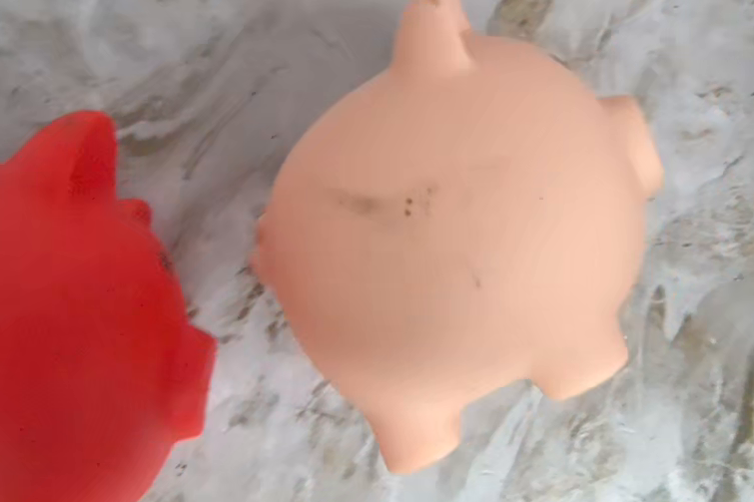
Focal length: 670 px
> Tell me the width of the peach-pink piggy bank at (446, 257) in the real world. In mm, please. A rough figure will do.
108
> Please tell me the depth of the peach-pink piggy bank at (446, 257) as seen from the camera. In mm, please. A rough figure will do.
168
